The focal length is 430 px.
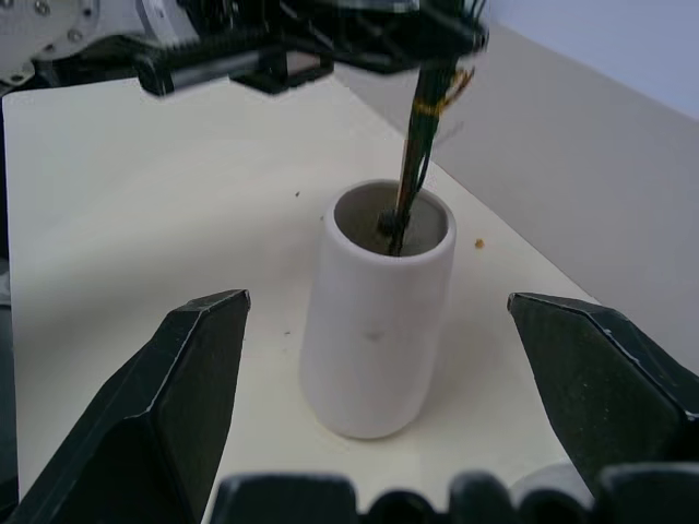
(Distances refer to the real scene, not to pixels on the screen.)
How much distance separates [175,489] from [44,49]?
0.223 metres

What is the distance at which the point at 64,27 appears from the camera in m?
0.194

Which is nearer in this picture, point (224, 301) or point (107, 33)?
point (224, 301)

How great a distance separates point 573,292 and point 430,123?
0.268 metres

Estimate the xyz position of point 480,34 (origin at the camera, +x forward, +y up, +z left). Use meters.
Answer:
(0.120, 0.064, -0.038)

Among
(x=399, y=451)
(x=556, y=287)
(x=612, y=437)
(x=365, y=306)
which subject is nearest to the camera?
(x=612, y=437)

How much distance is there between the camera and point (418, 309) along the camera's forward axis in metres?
0.194

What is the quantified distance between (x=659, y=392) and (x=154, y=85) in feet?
0.495

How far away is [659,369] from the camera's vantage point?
6.4cm

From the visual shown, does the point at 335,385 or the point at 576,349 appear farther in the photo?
the point at 335,385

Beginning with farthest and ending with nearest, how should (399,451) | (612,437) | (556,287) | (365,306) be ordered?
1. (556,287)
2. (399,451)
3. (365,306)
4. (612,437)

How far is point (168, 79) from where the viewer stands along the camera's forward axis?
0.451ft

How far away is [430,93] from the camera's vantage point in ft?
0.451

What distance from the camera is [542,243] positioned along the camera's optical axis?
0.391m

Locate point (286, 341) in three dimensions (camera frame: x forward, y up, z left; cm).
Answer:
(29.9, -5.6, 4.0)

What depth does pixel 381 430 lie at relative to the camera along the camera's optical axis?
0.254 metres

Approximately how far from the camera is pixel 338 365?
0.721ft

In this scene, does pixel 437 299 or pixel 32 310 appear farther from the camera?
pixel 32 310

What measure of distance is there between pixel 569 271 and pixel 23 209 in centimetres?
47.5

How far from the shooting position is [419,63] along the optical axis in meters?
0.129

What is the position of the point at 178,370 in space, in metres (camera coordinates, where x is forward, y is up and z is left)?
(0.064, -0.016, 0.025)

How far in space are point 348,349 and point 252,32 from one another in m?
0.141

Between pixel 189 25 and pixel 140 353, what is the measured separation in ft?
0.565
